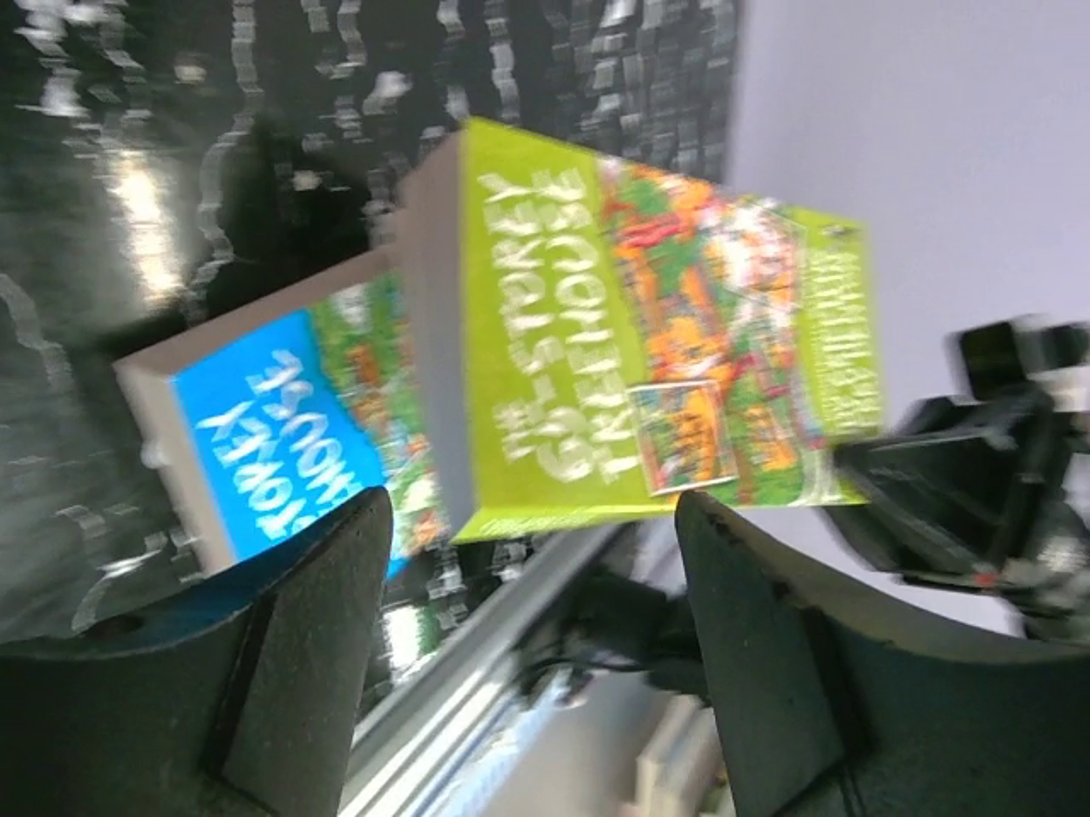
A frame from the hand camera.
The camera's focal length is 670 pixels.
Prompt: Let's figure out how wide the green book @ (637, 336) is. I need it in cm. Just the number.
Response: 13.1

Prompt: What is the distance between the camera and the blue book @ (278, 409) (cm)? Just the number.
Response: 21.6

